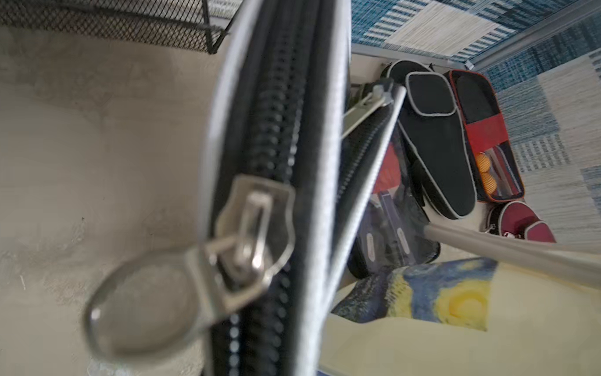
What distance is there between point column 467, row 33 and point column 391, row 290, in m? I'd say 0.636 metres.
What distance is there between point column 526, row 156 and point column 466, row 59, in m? I'd say 0.267 metres.
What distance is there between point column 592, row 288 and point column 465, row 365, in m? I'd say 0.086 metres.
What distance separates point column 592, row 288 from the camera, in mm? I'd estimate 215 millimetres.
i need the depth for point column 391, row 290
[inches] About 12.2 inches.
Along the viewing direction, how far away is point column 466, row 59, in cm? Looks like 82.7 centimetres.
